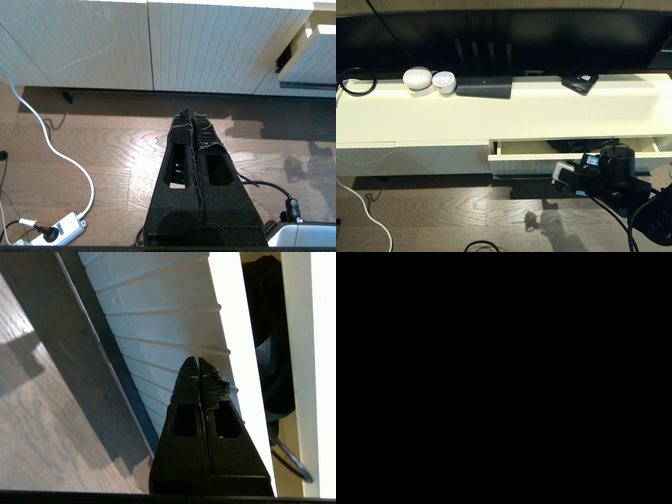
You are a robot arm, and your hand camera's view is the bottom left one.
Q: Need the camera-distance difference: the spot at (81, 457) minus the spot at (40, 382). (Unit: millimetres) Leave out the unit.
A: 69
Q: At what distance from the camera does the spot at (44, 395) appear, in millimetres? Leave out the unit.
A: 453
Q: For my depth test, please say which of the spot at (27, 338) and the spot at (78, 402) is the farther object.
A: spot at (78, 402)
Q: Compute the depth of the spot at (67, 316) in camera coordinates. (Unit: millimetres) Leave out the unit.
A: 451
Q: How far is the spot at (56, 285) from me, looking through this camera, in millimetres? Leave out the unit.
A: 430
